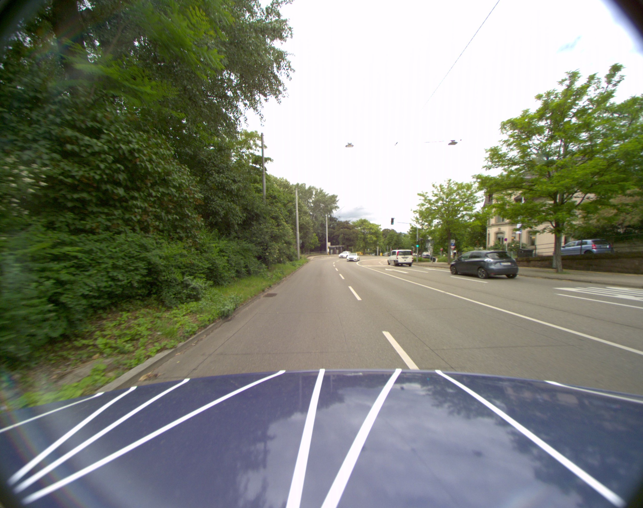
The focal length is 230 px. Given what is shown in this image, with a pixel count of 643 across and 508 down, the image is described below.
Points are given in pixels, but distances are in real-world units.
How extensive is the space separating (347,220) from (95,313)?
6940 centimetres

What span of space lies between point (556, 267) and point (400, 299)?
1454 cm

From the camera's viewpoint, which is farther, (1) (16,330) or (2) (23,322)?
(2) (23,322)

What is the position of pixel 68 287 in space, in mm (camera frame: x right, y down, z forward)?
(-3754, 455, 3327)

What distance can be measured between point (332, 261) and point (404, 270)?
18.2 metres

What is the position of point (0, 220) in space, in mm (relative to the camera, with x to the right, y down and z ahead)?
(-4091, -462, 2865)

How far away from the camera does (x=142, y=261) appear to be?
14.5 ft

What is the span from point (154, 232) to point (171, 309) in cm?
191

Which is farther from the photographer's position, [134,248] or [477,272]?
[477,272]

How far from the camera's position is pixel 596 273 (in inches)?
496

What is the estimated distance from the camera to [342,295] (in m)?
9.02

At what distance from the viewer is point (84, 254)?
3.70 metres

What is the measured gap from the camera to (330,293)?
9526 mm

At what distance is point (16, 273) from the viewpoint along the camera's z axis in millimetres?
2871

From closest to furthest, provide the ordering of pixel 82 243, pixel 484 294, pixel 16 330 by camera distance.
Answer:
pixel 16 330 < pixel 82 243 < pixel 484 294

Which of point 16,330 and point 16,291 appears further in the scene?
point 16,291

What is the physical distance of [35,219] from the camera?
12.2ft

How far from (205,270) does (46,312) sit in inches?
137

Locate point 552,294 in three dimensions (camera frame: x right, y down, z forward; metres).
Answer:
(8.11, 1.33, 7.98)

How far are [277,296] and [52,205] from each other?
6.48 meters

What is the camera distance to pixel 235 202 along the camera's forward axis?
964 centimetres

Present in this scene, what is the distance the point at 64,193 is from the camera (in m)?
4.33

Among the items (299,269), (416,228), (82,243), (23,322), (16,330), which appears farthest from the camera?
(416,228)
